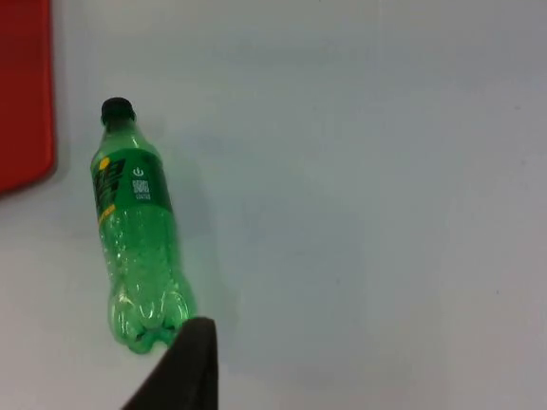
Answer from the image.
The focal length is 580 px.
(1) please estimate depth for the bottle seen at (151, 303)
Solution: 41.0 cm, roughly.
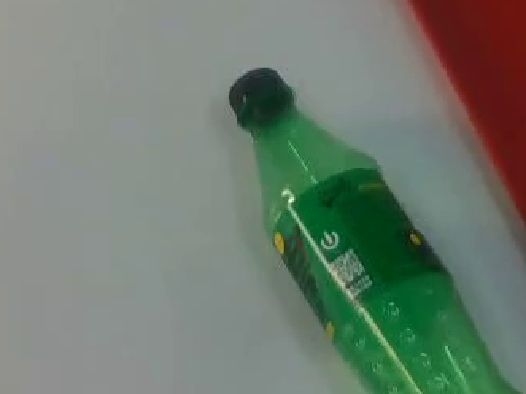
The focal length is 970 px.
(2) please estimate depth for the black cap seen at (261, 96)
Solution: 46.6 cm, roughly.
